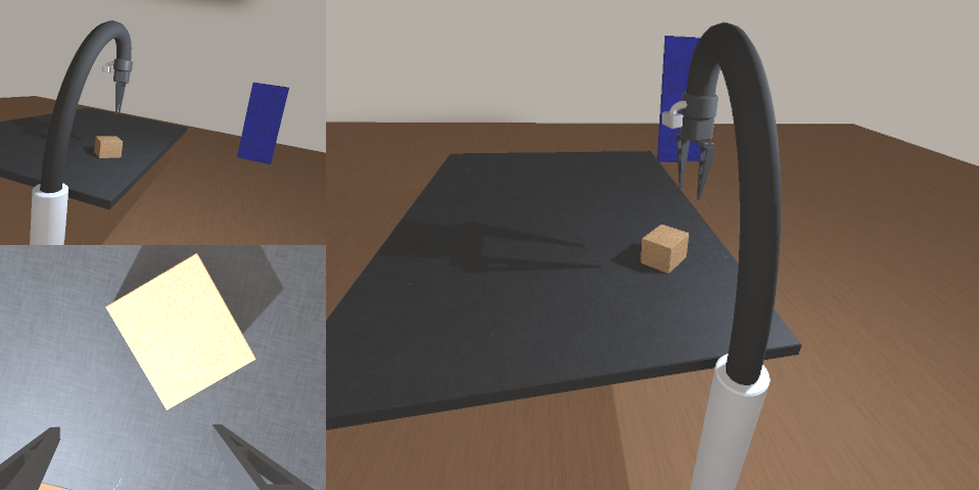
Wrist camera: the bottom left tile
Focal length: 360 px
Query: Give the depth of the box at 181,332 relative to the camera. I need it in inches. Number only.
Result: 10.6
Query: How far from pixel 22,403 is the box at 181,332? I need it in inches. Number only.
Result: 7.1
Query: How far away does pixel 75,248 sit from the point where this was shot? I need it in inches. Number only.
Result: 12.5
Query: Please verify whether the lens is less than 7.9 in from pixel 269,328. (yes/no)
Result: No
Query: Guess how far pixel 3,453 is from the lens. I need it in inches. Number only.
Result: 13.9
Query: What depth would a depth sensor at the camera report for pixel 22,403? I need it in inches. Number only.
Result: 13.6
